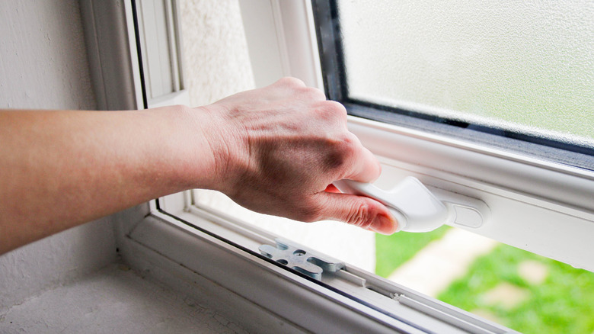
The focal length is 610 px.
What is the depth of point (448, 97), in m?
0.437
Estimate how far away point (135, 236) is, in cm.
42.2
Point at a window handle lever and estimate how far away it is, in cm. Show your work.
Pixel: (422, 205)
Endpoints: (333, 184), (486, 217)
Size in the image = √((486 − 333)² + (217 − 184)²) = 157 px
Actual size ≈ 10.5 cm
Distance from the camera = focal length × actual size ÷ size in the image = 610 × 10.5 ÷ 157 = 40.8 cm
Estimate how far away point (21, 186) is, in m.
0.270
